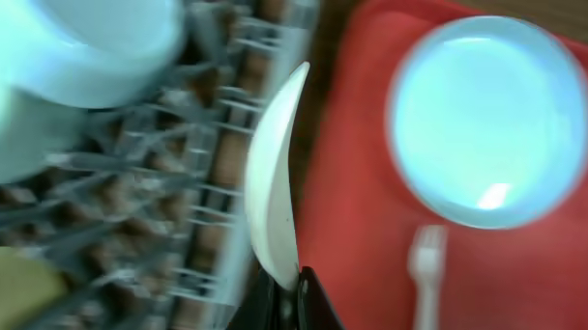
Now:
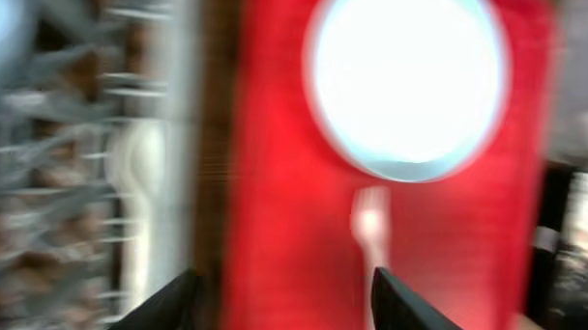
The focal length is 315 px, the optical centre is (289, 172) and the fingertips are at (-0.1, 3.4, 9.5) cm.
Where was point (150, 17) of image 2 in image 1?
[263, 48]
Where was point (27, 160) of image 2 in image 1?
[148, 144]
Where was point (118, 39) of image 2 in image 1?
[234, 61]
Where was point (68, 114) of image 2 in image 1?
[186, 114]
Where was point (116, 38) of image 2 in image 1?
[233, 60]
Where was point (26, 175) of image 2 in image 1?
[145, 156]
